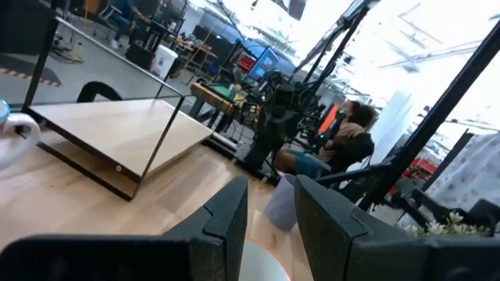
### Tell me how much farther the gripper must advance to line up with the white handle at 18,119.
Approximately 14 centimeters.

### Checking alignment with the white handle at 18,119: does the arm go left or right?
Left.

